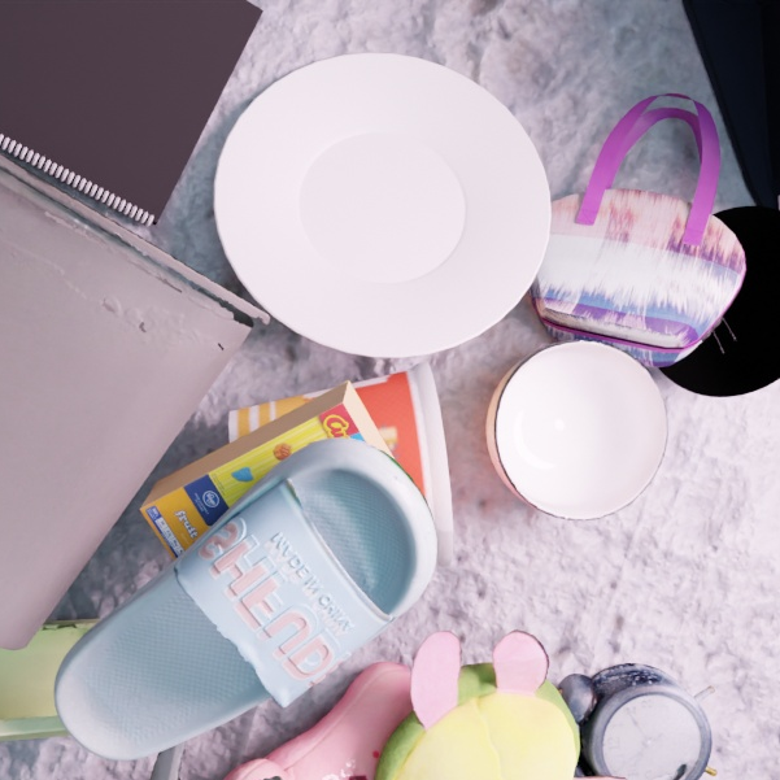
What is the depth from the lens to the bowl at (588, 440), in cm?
76.6
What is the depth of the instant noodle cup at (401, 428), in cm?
72.4
